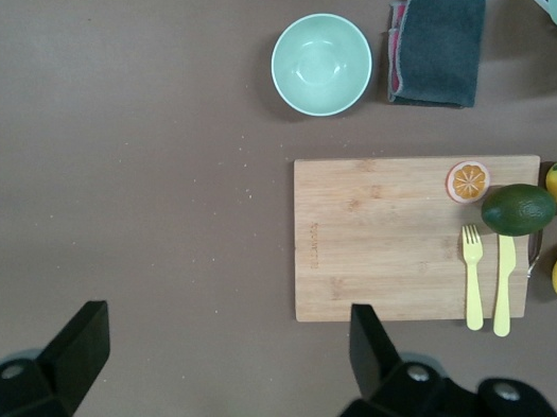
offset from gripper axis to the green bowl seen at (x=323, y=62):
right: 0.095 m and up: 0.148 m
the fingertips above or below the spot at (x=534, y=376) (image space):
above
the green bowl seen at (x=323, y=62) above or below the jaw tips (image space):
above
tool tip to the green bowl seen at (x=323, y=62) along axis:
0.385 m
